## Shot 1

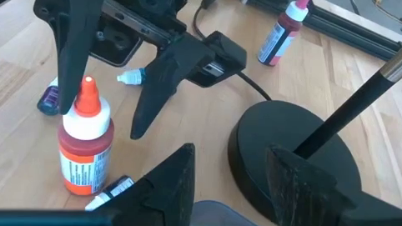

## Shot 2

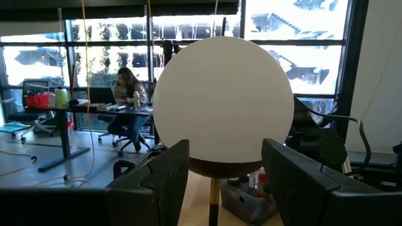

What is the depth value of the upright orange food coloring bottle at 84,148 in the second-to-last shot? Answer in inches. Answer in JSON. {"answer_in": 6.7}
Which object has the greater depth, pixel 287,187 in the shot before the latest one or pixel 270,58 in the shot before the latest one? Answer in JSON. {"answer": "pixel 270,58 in the shot before the latest one"}
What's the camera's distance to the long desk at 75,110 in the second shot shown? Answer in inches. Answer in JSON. {"answer_in": 84.6}
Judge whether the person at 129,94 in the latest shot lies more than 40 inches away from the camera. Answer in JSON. {"answer": true}
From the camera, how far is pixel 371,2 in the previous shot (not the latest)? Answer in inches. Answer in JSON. {"answer_in": 132.7}
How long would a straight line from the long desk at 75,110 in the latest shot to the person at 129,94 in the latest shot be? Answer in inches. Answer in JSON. {"answer_in": 24.9}
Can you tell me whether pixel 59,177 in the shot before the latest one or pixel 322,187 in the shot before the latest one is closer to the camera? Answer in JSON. {"answer": "pixel 322,187 in the shot before the latest one"}
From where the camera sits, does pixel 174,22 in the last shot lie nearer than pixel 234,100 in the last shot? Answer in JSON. {"answer": false}
